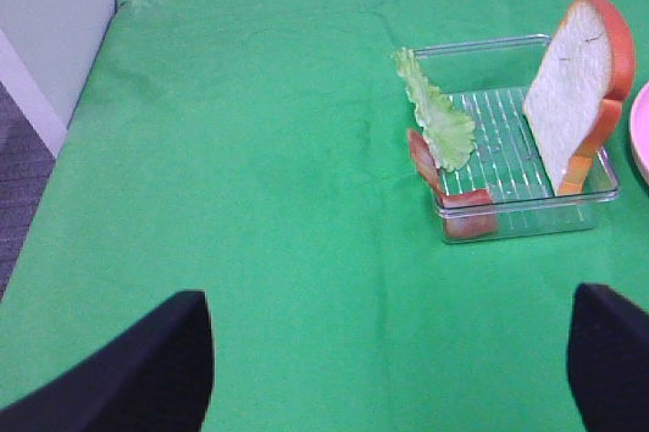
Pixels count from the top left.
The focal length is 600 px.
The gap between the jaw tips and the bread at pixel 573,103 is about three hundred seventy-one millimetres.
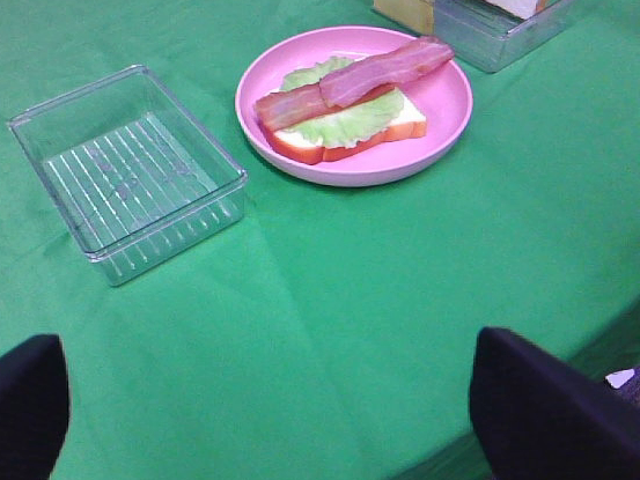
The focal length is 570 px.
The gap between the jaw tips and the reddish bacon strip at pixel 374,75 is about four hundred forty-five millimetres.
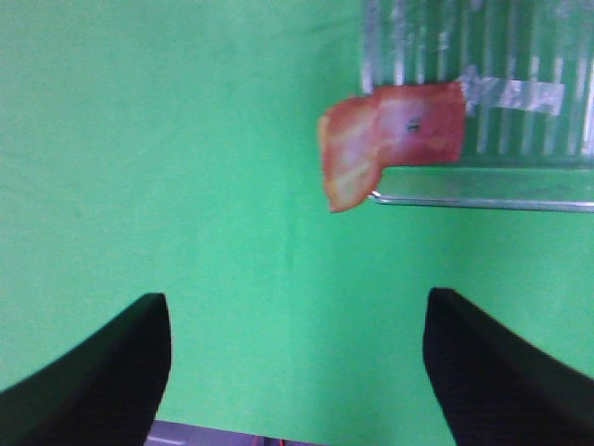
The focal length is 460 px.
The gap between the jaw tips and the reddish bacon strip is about one hundred fifty-eight millimetres.
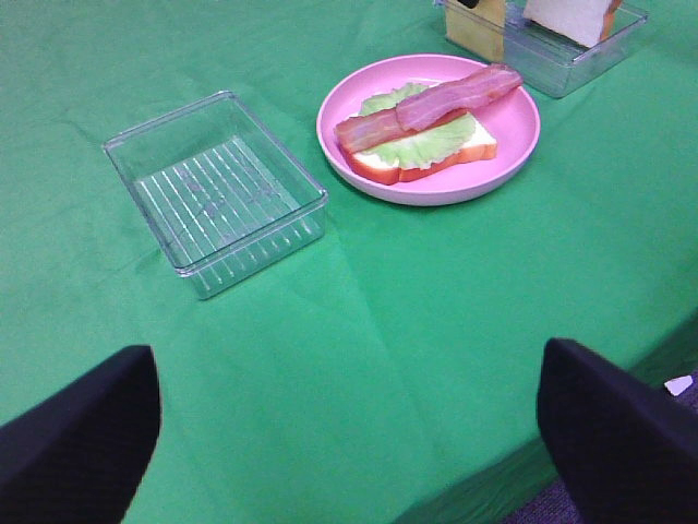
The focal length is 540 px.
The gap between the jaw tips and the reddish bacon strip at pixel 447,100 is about four hundred forty-five millimetres.
